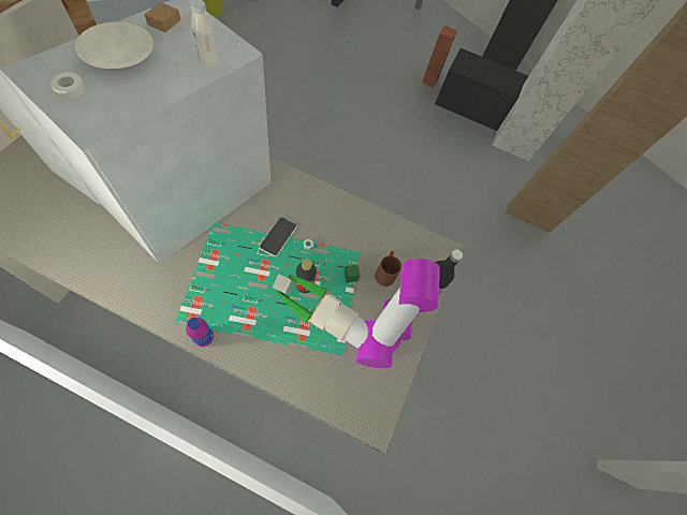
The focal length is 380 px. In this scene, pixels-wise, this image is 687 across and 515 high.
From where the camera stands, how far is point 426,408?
1.922m

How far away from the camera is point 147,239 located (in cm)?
110.6

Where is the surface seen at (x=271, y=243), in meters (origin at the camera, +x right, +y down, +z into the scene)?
(-0.246, -0.049, 1.304)

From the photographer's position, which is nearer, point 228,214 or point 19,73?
point 19,73

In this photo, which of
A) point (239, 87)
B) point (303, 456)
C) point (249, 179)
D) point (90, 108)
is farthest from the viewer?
point (303, 456)

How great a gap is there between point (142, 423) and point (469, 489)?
5.137 feet

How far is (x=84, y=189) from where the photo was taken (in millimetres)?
1250

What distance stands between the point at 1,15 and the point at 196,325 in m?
1.145

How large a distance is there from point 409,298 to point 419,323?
48.8 centimetres

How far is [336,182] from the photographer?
97.84 inches

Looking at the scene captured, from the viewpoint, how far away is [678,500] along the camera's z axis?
6.156ft

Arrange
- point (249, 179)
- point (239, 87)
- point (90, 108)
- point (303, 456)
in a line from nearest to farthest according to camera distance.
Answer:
point (90, 108)
point (239, 87)
point (249, 179)
point (303, 456)

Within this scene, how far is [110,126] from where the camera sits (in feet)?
2.659

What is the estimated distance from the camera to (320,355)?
3.822ft

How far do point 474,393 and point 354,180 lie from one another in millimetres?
1445

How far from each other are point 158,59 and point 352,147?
5.960 ft

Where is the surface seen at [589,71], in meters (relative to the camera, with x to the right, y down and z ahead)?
(1.382, -1.045, 2.158)

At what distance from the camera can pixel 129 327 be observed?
191.6 centimetres

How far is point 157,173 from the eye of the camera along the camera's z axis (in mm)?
964

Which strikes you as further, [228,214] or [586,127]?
[586,127]

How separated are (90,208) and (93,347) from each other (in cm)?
89.6

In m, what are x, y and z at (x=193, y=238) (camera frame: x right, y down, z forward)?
(-0.500, -0.063, 1.284)
